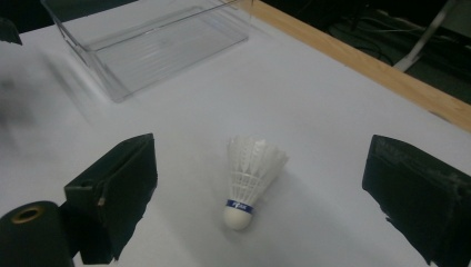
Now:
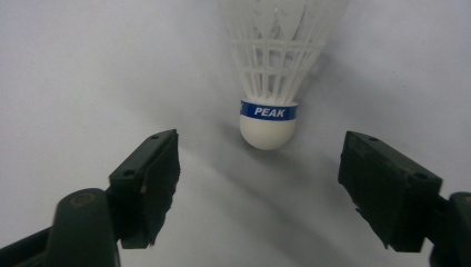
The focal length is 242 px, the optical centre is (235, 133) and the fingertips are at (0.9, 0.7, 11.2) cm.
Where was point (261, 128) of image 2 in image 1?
[234, 213]
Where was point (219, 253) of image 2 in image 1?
out of view
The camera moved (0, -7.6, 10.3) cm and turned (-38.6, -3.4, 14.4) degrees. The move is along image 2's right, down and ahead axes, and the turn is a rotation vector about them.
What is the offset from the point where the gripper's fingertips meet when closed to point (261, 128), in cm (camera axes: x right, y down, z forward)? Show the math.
Match in image 1: (234, 213)
Lens distortion: small
Without the rotation = (234, 213) rotated by (38.6, 3.4, -14.4) degrees = (248, 41)
Parallax in y = 41 - 128 = -87 px
Pixels from centre = 41 - 133 = -92 px
Depth = (focal length * move down - pixels from centre * move ahead) / parallax = (242 * (-7.6) - (-92) * 10.3) / (-87) = (-1839.2 - (-947.6)) / (-87) = -891.6 / (-87) = 10.2 cm
Right of the camera = (x - centre x) * depth / focal length = (261 - 235) * 10.2 / 242 = 1.1 cm
Down from the camera = (y - centre y) * depth / focal length = (128 - 133) * 10.2 / 242 = -0.2 cm
Offset = (right, down, depth) - fingertips = (1.1, -0.2, 10.2) - (0.9, 0.7, 11.2) = (0.2, -0.9, -1.0) cm
Between the fingers? maybe
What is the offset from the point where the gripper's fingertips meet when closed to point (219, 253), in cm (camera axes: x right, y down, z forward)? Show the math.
Match in image 1: out of view, so can't triangulate
Depth by eye: about 13.0 cm
Right of the camera = (x - centre x) * depth / focal length = (219 - 235) * 13.0 / 242 = -0.9 cm
Down from the camera = (y - centre y) * depth / focal length = (253 - 133) * 13.0 / 242 = 6.4 cm
Offset = (right, down, depth) - fingertips = (-0.9, 6.4, 13.0) - (0.9, 0.7, 11.2) = (-1.8, 5.7, 1.8) cm
Between the fingers? no
